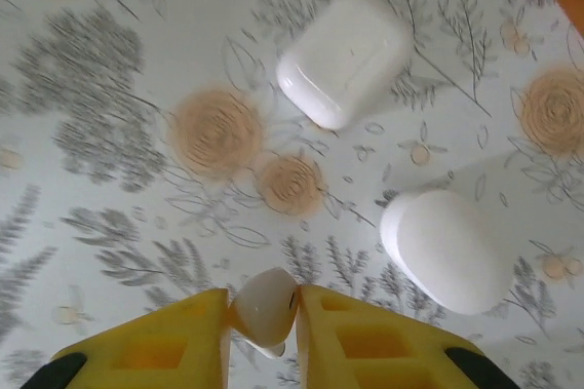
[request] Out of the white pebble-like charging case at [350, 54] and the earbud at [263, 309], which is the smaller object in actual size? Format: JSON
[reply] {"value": "earbud"}
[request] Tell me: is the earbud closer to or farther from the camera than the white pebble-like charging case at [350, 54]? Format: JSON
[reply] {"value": "closer"}
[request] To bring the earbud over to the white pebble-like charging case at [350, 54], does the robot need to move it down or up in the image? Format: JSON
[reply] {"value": "up"}
